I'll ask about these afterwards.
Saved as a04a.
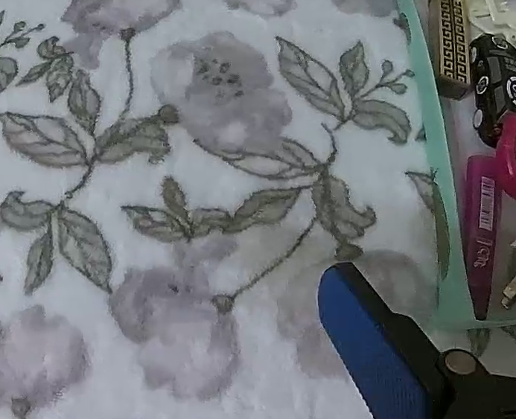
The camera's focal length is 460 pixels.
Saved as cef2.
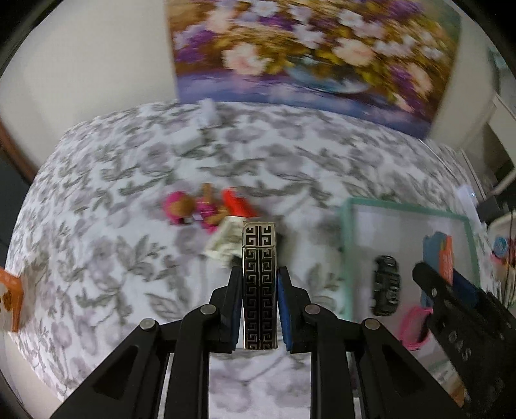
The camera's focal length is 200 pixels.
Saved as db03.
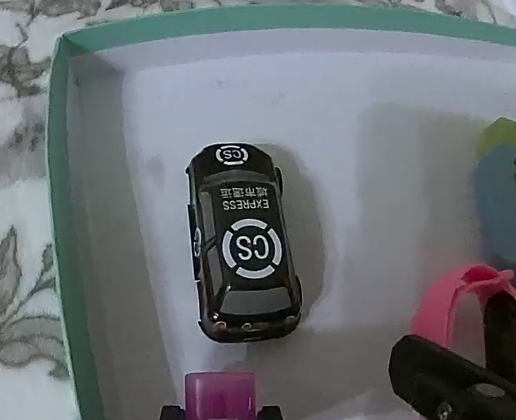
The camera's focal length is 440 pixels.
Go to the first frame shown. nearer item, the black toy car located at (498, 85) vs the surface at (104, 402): The surface at (104, 402)
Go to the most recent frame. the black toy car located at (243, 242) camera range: 12.9 centimetres
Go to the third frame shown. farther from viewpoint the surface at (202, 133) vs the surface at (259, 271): The surface at (202, 133)
